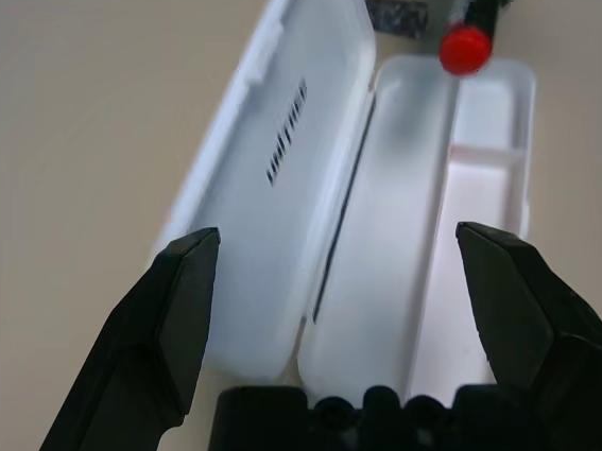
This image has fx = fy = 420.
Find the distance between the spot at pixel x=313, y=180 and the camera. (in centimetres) 20.5 cm or so.
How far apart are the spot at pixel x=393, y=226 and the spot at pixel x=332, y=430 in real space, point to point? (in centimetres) Best guess: 16.1 cm.
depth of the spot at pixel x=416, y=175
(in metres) 0.224 m from the camera.
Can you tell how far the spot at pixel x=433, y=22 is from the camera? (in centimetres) Close to 28.5 cm.
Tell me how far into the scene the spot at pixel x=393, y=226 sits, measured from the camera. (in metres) Around 0.213 m.
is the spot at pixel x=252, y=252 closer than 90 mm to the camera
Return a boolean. false
